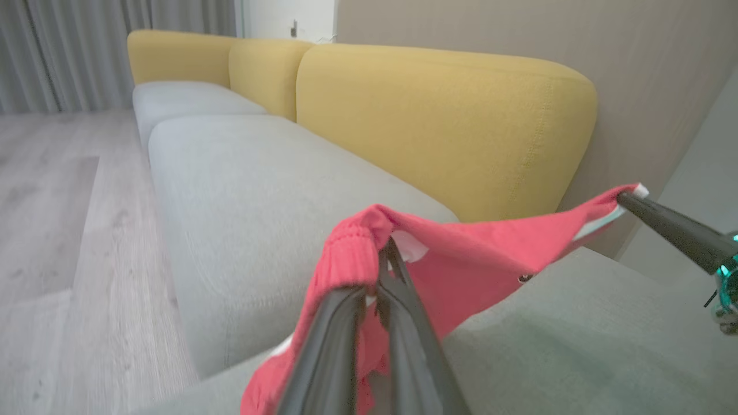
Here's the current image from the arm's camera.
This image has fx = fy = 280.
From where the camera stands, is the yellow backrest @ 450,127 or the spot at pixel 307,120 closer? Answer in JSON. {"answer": "yellow backrest @ 450,127"}
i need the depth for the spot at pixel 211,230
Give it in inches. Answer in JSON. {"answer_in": 18.8}
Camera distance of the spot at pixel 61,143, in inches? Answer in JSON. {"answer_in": 64.7}
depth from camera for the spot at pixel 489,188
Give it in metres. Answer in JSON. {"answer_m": 0.639}
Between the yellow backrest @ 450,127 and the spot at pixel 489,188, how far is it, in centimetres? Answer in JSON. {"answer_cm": 17.8}
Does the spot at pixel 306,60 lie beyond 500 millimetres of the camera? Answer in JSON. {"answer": true}
